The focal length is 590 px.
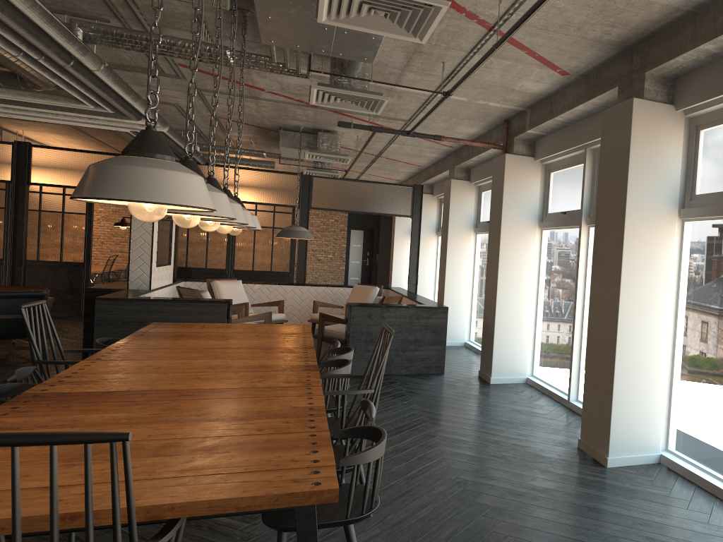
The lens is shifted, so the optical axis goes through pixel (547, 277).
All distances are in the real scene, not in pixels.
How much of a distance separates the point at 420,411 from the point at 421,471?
60.8 inches

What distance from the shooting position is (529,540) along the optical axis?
308cm

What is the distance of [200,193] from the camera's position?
1751mm

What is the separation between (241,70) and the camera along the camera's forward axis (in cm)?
417

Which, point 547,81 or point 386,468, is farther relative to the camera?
point 547,81

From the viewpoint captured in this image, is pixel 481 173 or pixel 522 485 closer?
pixel 522 485

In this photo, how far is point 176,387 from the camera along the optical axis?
2.65 metres

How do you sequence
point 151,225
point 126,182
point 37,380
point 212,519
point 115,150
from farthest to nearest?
1. point 115,150
2. point 151,225
3. point 37,380
4. point 212,519
5. point 126,182

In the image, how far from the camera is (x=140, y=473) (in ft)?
5.48

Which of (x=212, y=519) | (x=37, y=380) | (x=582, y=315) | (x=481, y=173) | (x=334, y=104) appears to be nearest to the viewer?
(x=212, y=519)

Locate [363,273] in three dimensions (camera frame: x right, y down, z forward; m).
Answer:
(-5.60, -0.10, 17.81)

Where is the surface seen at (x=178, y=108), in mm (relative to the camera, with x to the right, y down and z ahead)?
(-4633, -2112, 7354)

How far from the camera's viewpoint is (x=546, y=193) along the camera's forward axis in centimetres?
696

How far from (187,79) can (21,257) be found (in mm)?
5359

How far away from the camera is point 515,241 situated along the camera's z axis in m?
6.86

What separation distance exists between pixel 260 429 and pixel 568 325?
169 inches

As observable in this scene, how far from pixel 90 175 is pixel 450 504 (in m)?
2.54

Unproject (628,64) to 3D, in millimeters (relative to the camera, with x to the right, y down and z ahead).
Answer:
(613, -1622, 4485)

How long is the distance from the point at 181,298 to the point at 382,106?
315 cm

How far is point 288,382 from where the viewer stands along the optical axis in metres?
2.88

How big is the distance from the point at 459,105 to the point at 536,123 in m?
0.91

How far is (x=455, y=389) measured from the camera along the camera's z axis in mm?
6436
